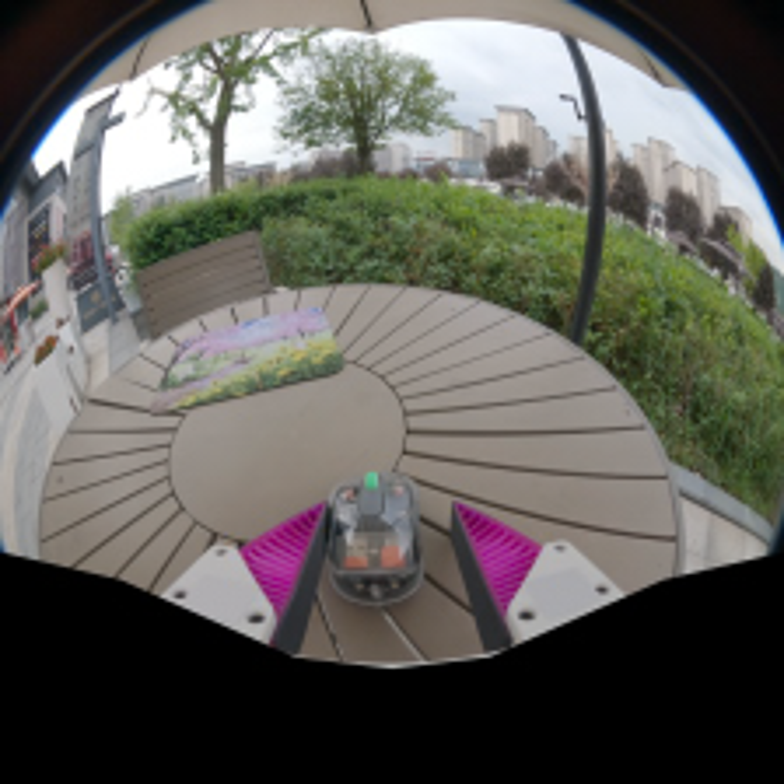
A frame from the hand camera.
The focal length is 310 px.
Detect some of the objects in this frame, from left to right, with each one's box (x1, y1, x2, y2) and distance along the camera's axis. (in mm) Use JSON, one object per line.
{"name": "brown wooden chair", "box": [136, 231, 273, 340], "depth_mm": 822}
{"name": "colorful floral placemat", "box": [150, 308, 343, 413], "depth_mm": 407}

